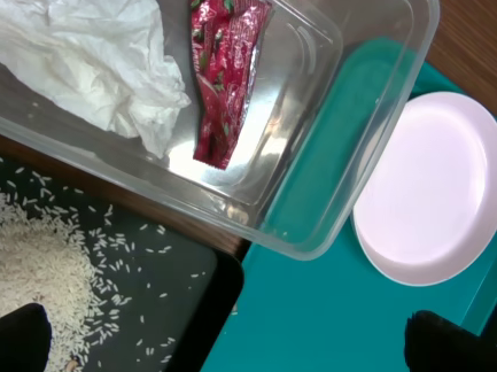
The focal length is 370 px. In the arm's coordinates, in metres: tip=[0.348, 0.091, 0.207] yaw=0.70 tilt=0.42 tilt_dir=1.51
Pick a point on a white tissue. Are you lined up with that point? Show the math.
White tissue: at (74, 36)
Where the gripper would land: (149, 197)
Gap right in the picture ≈ -0.048 m
Gap up in the picture ≈ 0.108 m
Picture right, in the arm's axes = (cos(yaw), sin(yaw)) = (cos(0.70), sin(0.70)) = (0.765, 0.644)
Picture up, in the arm's axes = (-sin(yaw), cos(yaw)) = (-0.644, 0.765)
Move = gap right * picture right + gap up * picture up = -0.048 * (0.765, 0.644) + 0.108 * (-0.644, 0.765) = (-0.106, 0.052) m
New position = tip + move = (0.348, 0.091) + (-0.106, 0.052) = (0.242, 0.143) m
Length of the move = sqrt((-0.106)^2 + 0.052^2) = 0.118 m
Lined up (within 0.02 m)? 0.118 >= 0.02, so no
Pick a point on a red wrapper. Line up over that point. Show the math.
Red wrapper: at (230, 17)
Where the gripper would land: (149, 197)
Gap right in the picture ≈ 0.054 m
Gap up in the picture ≈ 0.128 m
Picture right, in the arm's axes = (cos(yaw), sin(yaw)) = (cos(0.70), sin(0.70)) = (0.765, 0.644)
Picture up, in the arm's axes = (-sin(yaw), cos(yaw)) = (-0.644, 0.765)
Move = gap right * picture right + gap up * picture up = 0.054 * (0.765, 0.644) + 0.128 * (-0.644, 0.765) = (-0.041, 0.133) m
New position = tip + move = (0.348, 0.091) + (-0.041, 0.133) = (0.307, 0.224) m
Length of the move = sqrt((-0.041)^2 + 0.133^2) = 0.139 m
Lined up already (within 0.02 m)? 0.139 >= 0.02, so no
